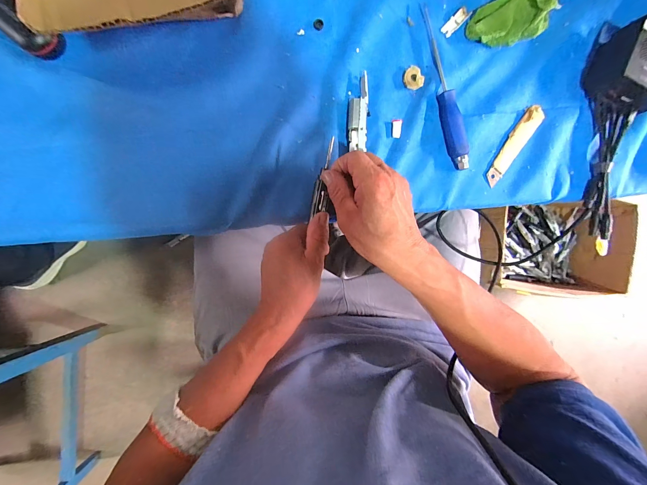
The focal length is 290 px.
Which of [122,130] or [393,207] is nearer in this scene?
[393,207]

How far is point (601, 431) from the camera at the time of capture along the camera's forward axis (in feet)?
0.765

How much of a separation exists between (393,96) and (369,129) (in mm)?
49

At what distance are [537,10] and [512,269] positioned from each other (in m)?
0.860

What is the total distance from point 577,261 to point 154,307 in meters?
1.404

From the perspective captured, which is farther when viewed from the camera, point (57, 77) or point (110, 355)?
point (110, 355)

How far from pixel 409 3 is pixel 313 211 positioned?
269mm

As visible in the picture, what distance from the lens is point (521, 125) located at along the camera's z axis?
0.354 metres

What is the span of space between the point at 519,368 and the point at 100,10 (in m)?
0.447

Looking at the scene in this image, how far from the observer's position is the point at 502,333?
289 mm

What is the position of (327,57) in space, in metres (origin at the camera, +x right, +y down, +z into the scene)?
(0.005, -0.207, 0.326)

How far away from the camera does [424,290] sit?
271 millimetres

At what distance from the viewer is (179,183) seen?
0.315 m

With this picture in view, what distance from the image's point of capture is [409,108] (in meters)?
0.340

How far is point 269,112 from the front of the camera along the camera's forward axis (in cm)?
31.9

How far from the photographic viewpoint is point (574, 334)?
1036 millimetres

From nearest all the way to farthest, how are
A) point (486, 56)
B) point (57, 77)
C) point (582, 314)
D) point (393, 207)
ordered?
point (393, 207) < point (57, 77) < point (486, 56) < point (582, 314)

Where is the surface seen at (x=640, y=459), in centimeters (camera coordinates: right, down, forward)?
(23.4, 16.0, 21.4)

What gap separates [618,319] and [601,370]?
0.201 meters

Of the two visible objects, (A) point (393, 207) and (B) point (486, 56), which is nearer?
(A) point (393, 207)

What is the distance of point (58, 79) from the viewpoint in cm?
30.1

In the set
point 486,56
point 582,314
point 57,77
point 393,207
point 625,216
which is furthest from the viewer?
point 582,314

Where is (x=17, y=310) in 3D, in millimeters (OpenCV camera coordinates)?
(-928, 207, 883)
